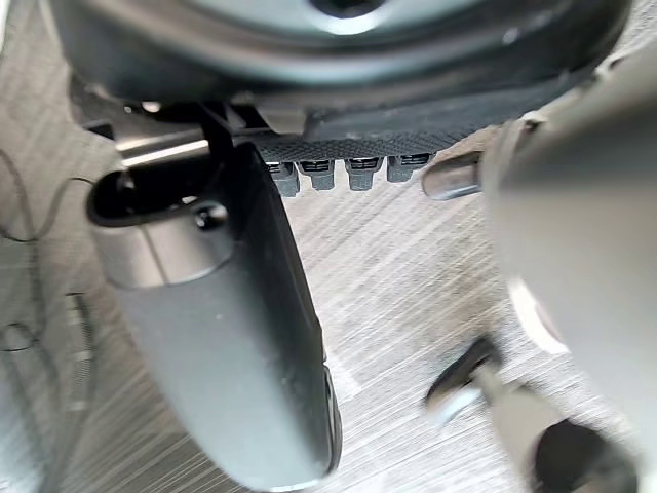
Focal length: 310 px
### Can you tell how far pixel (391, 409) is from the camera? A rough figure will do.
Approximately 28 inches.

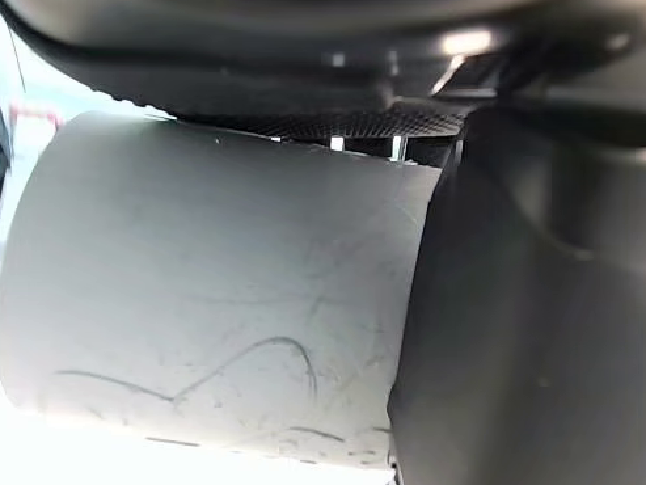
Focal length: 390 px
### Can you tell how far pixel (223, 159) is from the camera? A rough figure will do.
Approximately 3 inches.

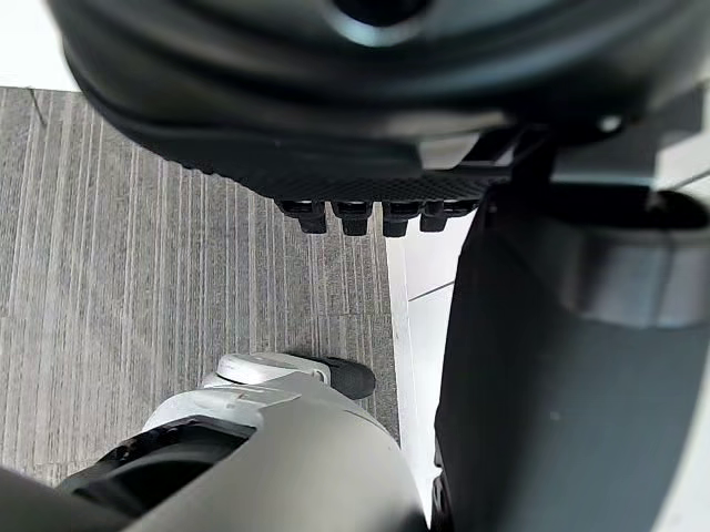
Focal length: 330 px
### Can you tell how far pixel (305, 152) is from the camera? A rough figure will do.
Approximately 2 inches.

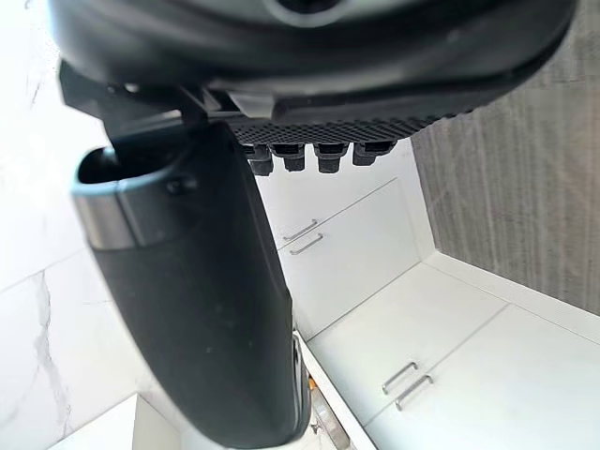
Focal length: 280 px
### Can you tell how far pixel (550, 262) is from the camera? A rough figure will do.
Approximately 34 inches.

